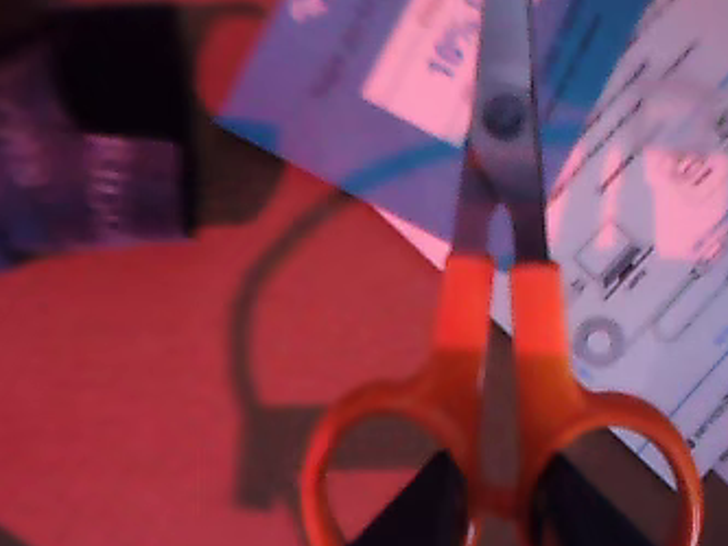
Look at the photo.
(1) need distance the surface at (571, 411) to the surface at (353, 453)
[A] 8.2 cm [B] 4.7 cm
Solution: [A] 8.2 cm
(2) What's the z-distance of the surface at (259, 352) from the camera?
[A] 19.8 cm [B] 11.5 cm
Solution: [A] 19.8 cm
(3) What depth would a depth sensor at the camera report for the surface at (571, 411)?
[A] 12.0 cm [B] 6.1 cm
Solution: [A] 12.0 cm
